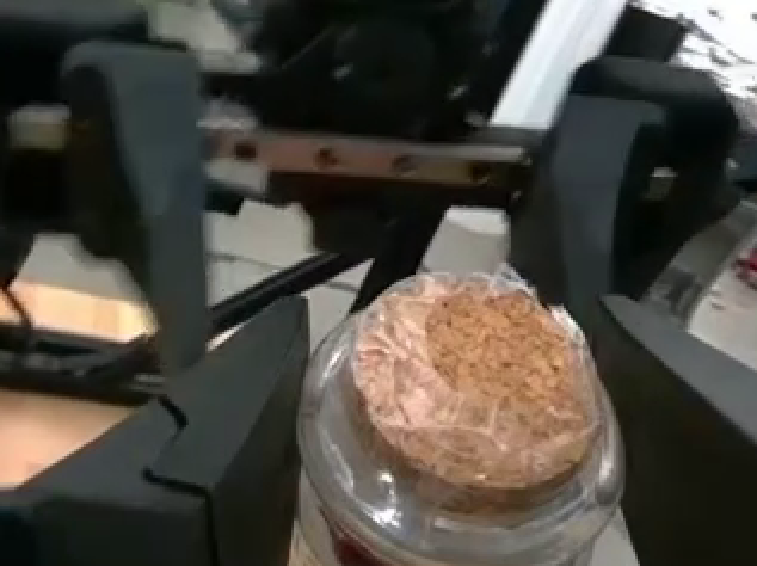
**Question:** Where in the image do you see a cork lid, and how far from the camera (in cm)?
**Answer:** (476, 383), 8.4 cm

